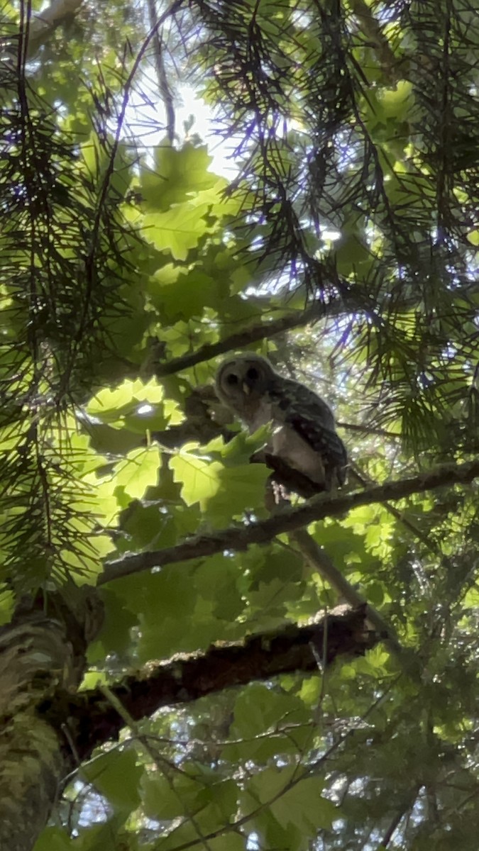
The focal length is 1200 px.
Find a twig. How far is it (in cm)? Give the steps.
Pixel: (343, 586)
Edges: (294, 532), (402, 652)
Size in pixels = sqrt((402 - 294)^2 + (652 - 532)^2) = 161 px
Physical size ≈ 35.4 cm
Distance from the camera = focal length * physical size / size in pixels = 1200 * 35.4 / 161 = 263.9 cm
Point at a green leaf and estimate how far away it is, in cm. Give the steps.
Pixel: (177, 175)
Edges: (142, 198), (208, 154)
Size in pixels = sqrt((208 - 142)^2 + (198 - 154)^2) = 79 px
Physical size ≈ 15.7 cm
Distance from the camera = focal length * physical size / size in pixels = 1200 * 15.7 / 79 = 238.5 cm
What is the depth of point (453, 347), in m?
2.123
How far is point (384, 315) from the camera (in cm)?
212.6
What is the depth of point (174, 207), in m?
2.432
